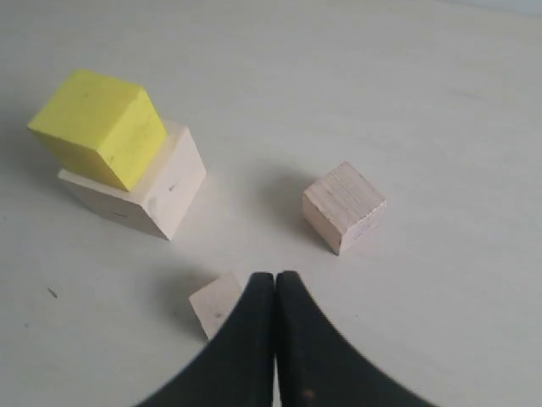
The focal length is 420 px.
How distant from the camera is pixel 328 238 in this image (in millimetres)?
363

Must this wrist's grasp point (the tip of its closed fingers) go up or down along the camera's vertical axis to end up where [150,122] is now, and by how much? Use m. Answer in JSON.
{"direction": "up", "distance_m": 0.083}

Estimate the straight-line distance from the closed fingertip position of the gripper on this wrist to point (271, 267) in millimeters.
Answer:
252

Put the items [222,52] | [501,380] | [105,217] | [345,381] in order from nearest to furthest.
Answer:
1. [345,381]
2. [501,380]
3. [105,217]
4. [222,52]

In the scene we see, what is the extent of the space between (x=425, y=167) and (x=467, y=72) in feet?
0.44

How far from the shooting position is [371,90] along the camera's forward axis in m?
0.46

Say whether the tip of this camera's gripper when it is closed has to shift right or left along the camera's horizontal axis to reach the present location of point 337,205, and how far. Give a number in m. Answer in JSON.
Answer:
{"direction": "right", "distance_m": 0.053}

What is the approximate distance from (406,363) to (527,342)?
0.09 m

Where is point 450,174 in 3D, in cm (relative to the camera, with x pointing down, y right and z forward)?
(-1.3, 17.1, 39.7)

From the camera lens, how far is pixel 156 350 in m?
0.34

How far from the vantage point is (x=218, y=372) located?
0.07 m

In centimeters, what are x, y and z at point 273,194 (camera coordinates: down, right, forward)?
(0.7, 0.4, 40.5)

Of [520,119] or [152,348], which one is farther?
[520,119]

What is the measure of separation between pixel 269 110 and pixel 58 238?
0.25 meters

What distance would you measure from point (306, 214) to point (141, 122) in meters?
0.16

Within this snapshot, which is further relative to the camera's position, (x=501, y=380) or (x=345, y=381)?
(x=501, y=380)

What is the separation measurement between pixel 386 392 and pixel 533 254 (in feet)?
1.17

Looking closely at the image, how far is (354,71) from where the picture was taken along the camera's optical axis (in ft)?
1.55

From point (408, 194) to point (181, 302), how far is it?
0.23 m

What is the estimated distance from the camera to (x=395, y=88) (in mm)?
454

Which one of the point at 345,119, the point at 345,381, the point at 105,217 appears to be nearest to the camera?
the point at 345,381

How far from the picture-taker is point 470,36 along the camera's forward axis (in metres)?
0.48

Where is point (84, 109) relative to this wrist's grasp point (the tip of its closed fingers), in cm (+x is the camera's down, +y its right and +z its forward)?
(-8.8, -13.1, 17.4)

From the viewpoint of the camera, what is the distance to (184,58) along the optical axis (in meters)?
0.51

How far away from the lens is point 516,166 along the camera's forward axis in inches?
15.53

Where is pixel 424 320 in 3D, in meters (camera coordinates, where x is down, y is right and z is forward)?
(0.106, 0.124, 0.337)

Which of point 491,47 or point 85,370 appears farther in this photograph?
point 491,47
